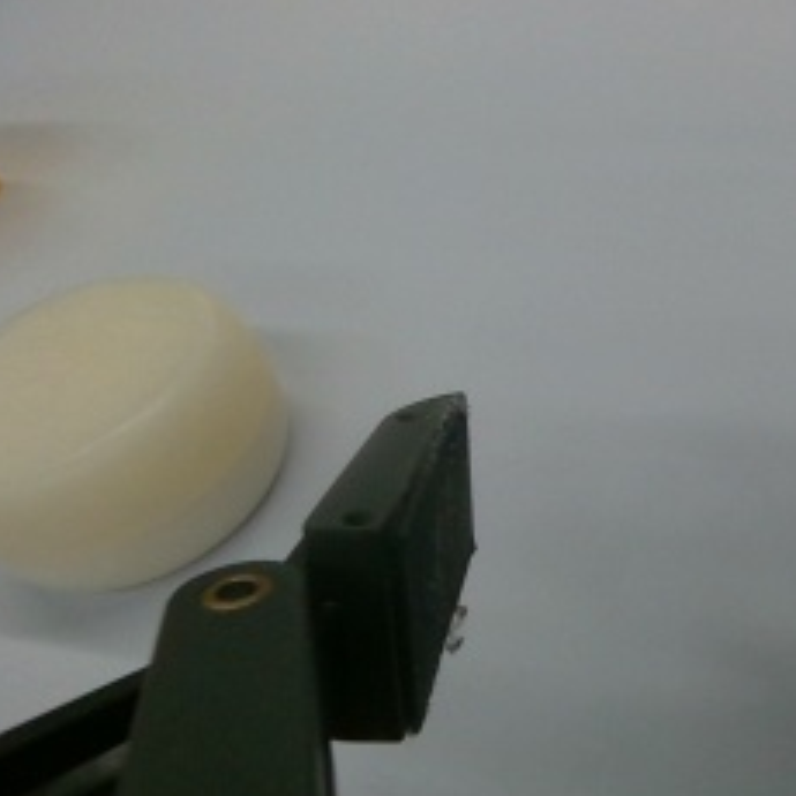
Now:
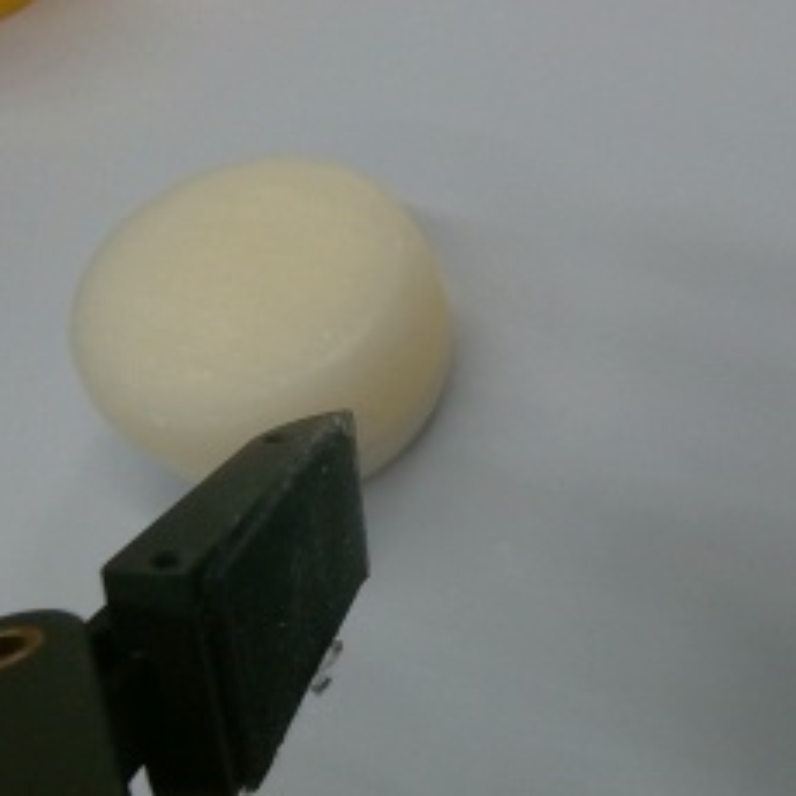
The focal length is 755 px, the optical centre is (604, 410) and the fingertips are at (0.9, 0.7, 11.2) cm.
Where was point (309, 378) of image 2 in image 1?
[110, 442]
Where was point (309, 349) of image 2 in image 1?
[113, 417]
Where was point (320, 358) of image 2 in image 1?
[122, 423]
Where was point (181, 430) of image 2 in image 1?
out of view
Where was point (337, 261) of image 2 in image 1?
[149, 345]
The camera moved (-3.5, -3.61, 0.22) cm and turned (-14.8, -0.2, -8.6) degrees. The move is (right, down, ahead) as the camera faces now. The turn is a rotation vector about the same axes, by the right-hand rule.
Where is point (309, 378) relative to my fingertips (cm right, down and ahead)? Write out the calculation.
Match in image 1: (110, 442)
Lens distortion: small
Without the rotation = (110, 442) rotated by (14.8, 0.2, 8.6) degrees = (112, 167)
Disparity in y = 167 − 378 = -211 px
Pixels from centre = 167 − 410 = -243 px
Depth = (focal length × move down − pixels from centre × move ahead) / disparity = (755 × (-3.61) − (-243) × 0.22) / (-211) = (-2725.55 − (-53.46)) / (-211) = -2672.09 / (-211) = 12.7 cm
Right of the camera = (x − centre x) × depth / focal length = (309 − 604) × 12.7 / 755 = -5.0 cm
Down from the camera = (y − centre y) × depth / focal length = (378 − 410) × 12.7 / 755 = -0.5 cm
From the fingertips = (right, down, depth) − fingertips = (-5.0, -0.5, 12.7) − (0.9, 0.7, 11.2) = (-5.9, -1.2, 1.5) cm
If I closed now, would that point be between the fingertips? no
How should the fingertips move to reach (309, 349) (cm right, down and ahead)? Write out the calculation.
Match in image 1: (113, 417)
Lens distortion: small
Without the rotation = (113, 417) rotated by (14.8, 0.2, 8.6) degrees = (114, 141)
Disparity in y = 141 − 349 = -208 px
Pixels from centre = 141 − 410 = -269 px
Depth = (focal length × move down − pixels from centre × move ahead) / disparity = (755 × (-3.61) − (-269) × 0.22) / (-208) = (-2725.55 − (-59.18)) / (-208) = -2666.37 / (-208) = 12.8 cm
Right of the camera = (x − centre x) × depth / focal length = (309 − 604) × 12.8 / 755 = -5.0 cm
Down from the camera = (y − centre y) × depth / focal length = (349 − 410) × 12.8 / 755 = -1.0 cm
From the fingertips = (right, down, depth) − fingertips = (-5.0, -1.0, 12.8) − (0.9, 0.7, 11.2) = (-5.9, -1.7, 1.6) cm
If I closed now, would that point be between the fingertips? no
